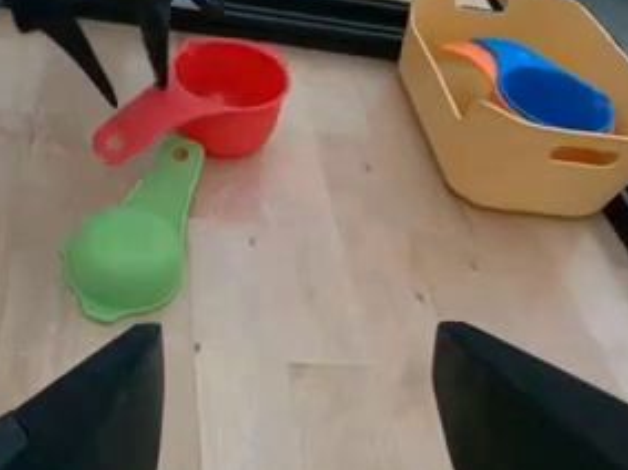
Question: Is the gap between the camera and the surface at (165, 109) smaller than 20 centimetres?
Answer: No.

Question: Can you tell me which is farther away, the surface at (187, 63) or the surface at (278, 351)?
Answer: surface at (187, 63)

Question: Which is the closer of the two, the surface at (402, 167) or the surface at (420, 289)?
Answer: surface at (420, 289)

Question: Measure the surface at (278, 351) to the surface at (402, 167), straight line. In centimeters, please.
Answer: 19.2

Question: Estimate the distance from the camera to the surface at (449, 415). In centimeters, please.
Answer: 10.2

Question: At what distance from the camera does the surface at (316, 149) appear? In centimeters, please.
Answer: 49.1

Question: What is the distance between the surface at (449, 415) and the surface at (420, 289), measured point to point? In centimeters, please.
Answer: 32.3

